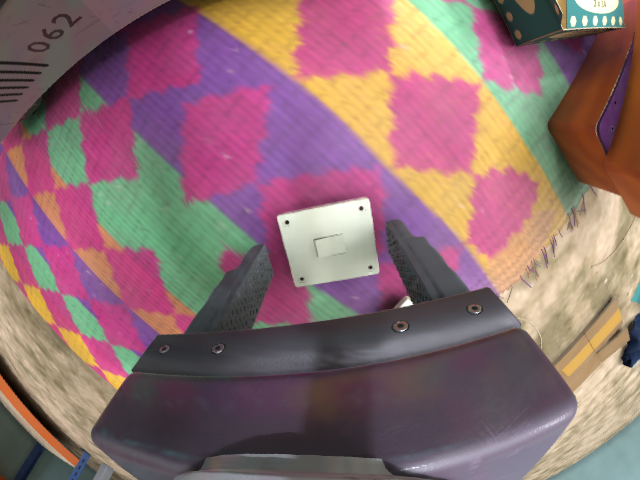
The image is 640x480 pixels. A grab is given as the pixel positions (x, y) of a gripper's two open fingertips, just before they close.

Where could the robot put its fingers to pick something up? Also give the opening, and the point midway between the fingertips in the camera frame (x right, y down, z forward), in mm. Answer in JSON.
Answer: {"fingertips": [[276, 245], [385, 225]], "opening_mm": 85, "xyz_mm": [8, -3, 205]}

